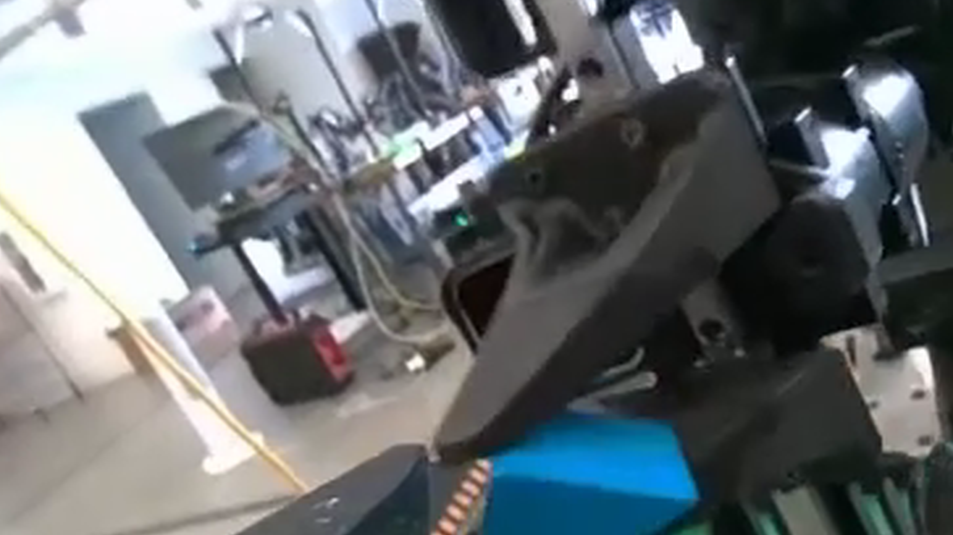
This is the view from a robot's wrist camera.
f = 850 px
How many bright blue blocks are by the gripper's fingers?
One

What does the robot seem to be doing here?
Gripping or handling a block

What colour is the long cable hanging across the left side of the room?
The cable is yellow.

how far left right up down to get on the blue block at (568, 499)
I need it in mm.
14 mm to the left, 3 mm down

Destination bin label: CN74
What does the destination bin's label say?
CN74

